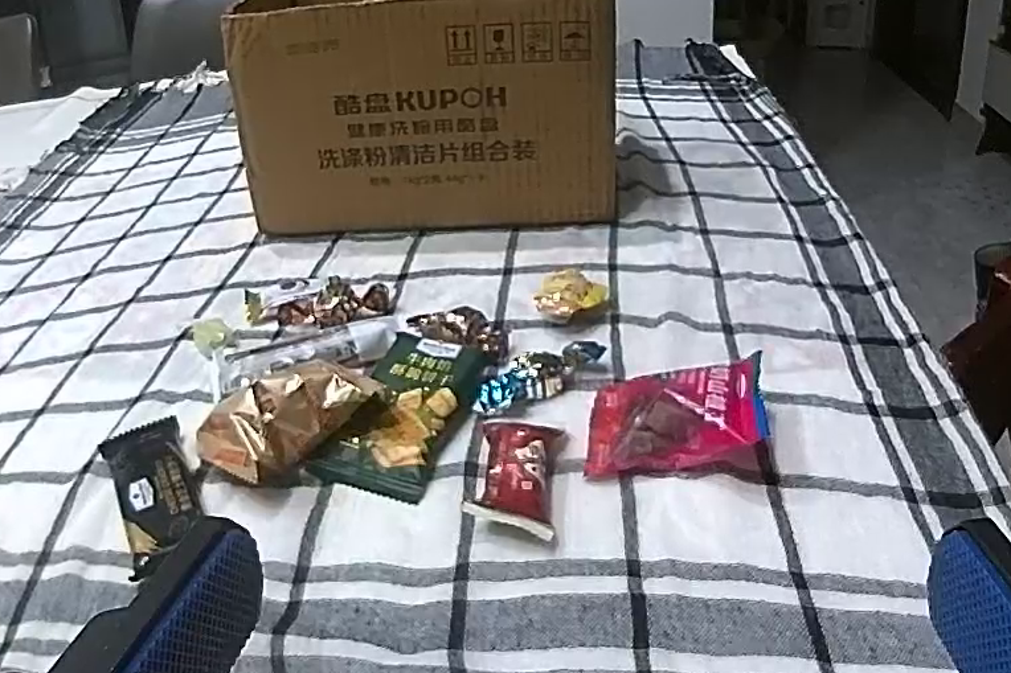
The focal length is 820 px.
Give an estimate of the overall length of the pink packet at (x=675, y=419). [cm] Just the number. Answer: 7.3
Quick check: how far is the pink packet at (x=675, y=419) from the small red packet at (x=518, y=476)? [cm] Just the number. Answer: 6.8
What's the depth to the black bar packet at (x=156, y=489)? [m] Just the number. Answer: 0.299
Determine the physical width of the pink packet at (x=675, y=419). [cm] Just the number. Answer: 3.9
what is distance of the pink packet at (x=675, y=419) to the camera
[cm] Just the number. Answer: 32.4
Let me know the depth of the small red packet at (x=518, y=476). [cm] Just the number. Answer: 30.1
